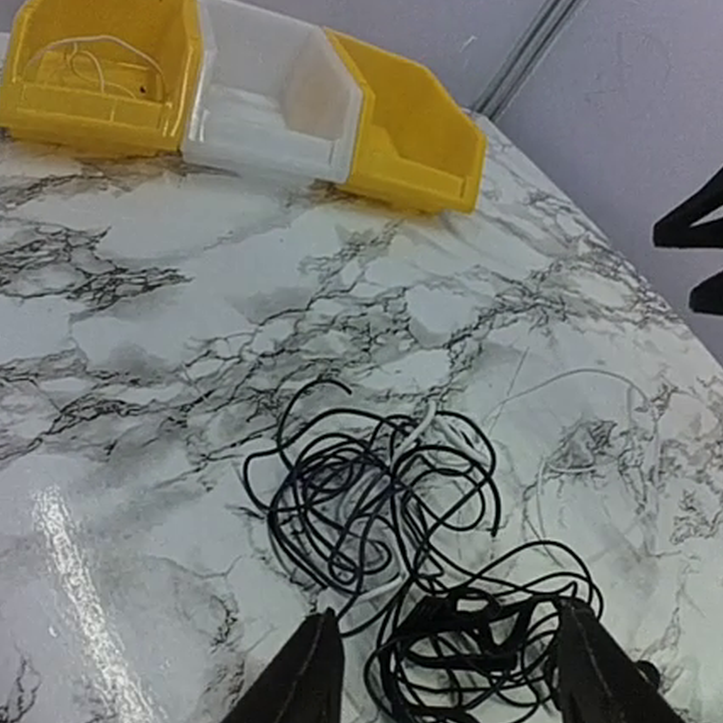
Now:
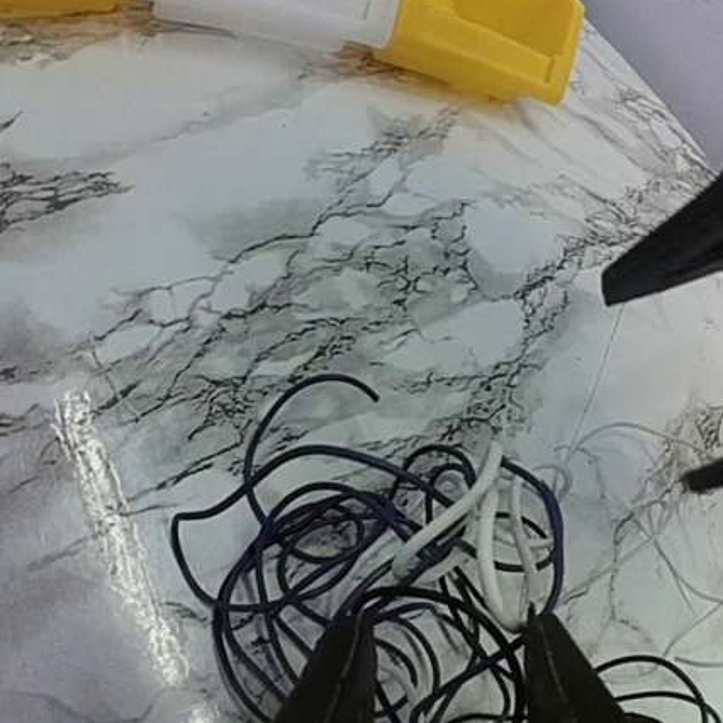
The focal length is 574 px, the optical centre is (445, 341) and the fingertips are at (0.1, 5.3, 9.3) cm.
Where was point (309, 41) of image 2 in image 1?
[291, 179]
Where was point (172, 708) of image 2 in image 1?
[245, 568]
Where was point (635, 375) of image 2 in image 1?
[535, 398]
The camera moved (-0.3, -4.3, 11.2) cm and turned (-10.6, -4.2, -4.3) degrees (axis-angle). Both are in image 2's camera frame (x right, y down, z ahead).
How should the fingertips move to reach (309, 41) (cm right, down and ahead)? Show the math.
Same point in image 1: (291, 179)
Lens distortion: too large to triangulate
Depth by eye ≈ 25.5 cm
Right of the camera ≈ -6.8 cm
Down from the camera ≈ -15.0 cm
Offset = (right, down, depth) - fingertips = (-6.8, -15.0, 25.5) - (0.1, 5.3, 9.3) = (-6.9, -20.3, 16.2) cm
Between the fingers? no
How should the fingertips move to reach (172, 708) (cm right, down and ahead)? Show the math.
Same point in image 1: (245, 568)
Lens distortion: too large to triangulate
Depth by eye ≈ 10.5 cm
Right of the camera ≈ -6.4 cm
Down from the camera ≈ 8.6 cm
Offset = (right, down, depth) - fingertips = (-6.4, 8.6, 10.5) - (0.1, 5.3, 9.3) = (-6.5, 3.3, 1.2) cm
Between the fingers? no
